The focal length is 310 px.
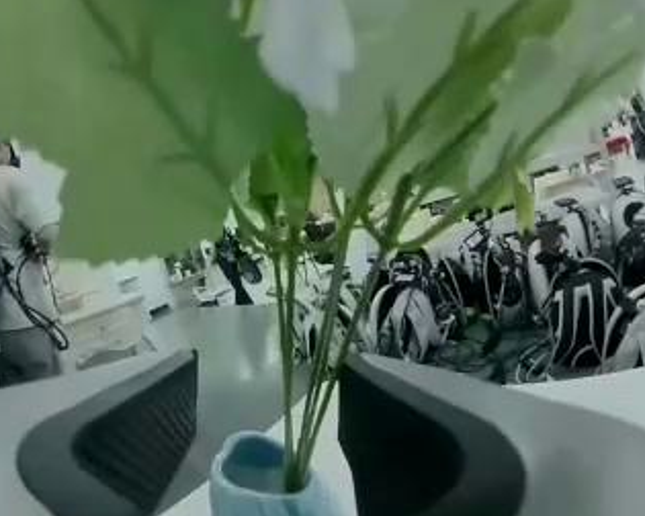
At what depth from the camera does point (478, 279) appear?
1.664m

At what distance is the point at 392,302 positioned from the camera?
64.73 inches

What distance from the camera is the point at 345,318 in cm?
164.5

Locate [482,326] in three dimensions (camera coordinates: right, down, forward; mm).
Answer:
(901, 401, 1719)

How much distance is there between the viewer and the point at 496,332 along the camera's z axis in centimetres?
160.3

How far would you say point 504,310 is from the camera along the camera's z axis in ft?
4.959

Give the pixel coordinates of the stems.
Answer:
(285, 338)

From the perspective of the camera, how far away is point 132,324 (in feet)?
4.863

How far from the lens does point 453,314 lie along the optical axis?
169.3 cm

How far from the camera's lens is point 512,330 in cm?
155.2

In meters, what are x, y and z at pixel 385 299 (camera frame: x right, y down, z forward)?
(0.332, 0.221, 1.648)
